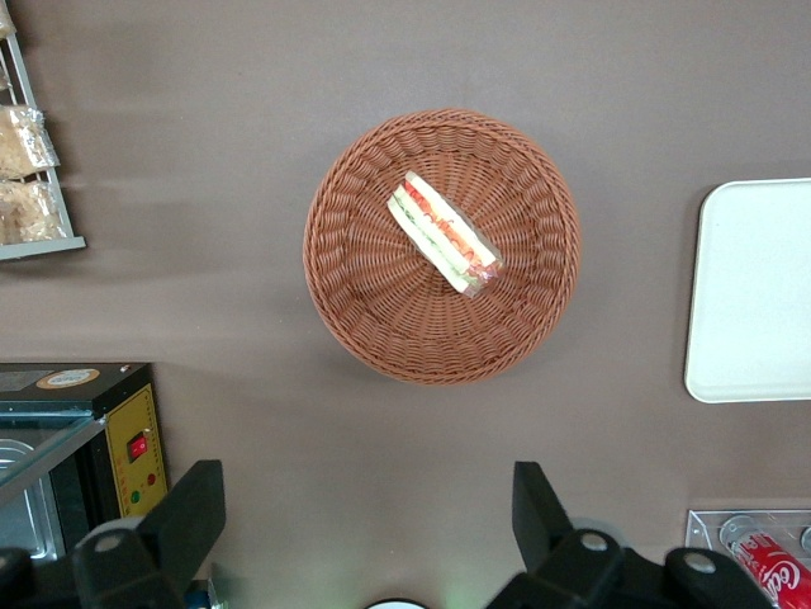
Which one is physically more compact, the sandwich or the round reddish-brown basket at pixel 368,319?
sandwich
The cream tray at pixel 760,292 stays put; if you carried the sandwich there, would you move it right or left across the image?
right
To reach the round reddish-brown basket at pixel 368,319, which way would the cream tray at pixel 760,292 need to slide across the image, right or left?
left
